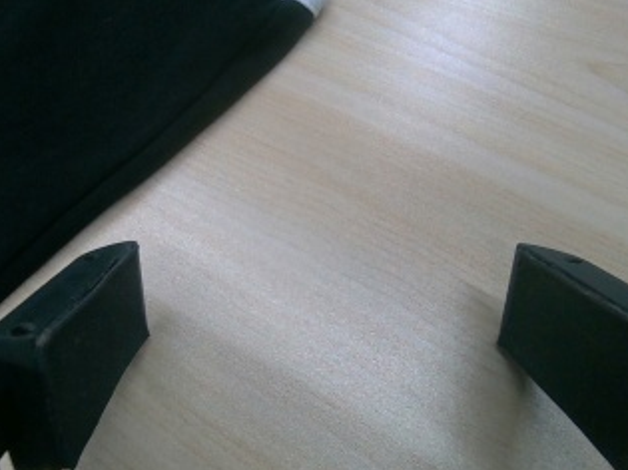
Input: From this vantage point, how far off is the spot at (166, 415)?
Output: 9.5 centimeters
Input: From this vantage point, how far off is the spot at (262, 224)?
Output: 11.8 centimeters
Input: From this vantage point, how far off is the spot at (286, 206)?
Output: 12.1 centimeters
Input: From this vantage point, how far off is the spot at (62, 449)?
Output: 6.0 centimeters
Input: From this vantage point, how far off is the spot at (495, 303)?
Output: 11.3 centimeters
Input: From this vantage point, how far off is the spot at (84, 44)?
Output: 14.1 centimeters
